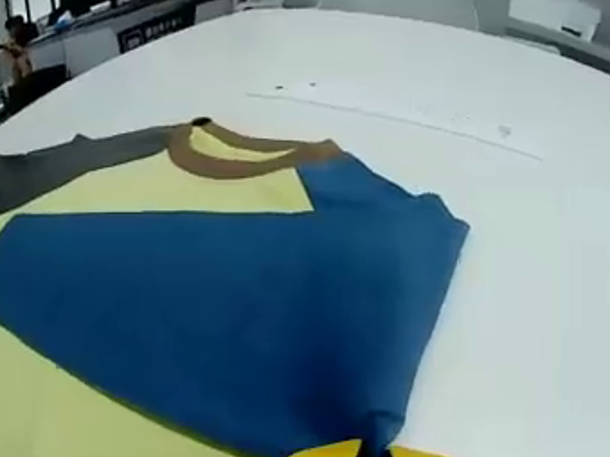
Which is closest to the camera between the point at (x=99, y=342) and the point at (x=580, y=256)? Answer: the point at (x=99, y=342)
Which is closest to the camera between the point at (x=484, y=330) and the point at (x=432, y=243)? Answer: the point at (x=484, y=330)
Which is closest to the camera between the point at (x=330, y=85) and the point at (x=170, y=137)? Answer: the point at (x=170, y=137)
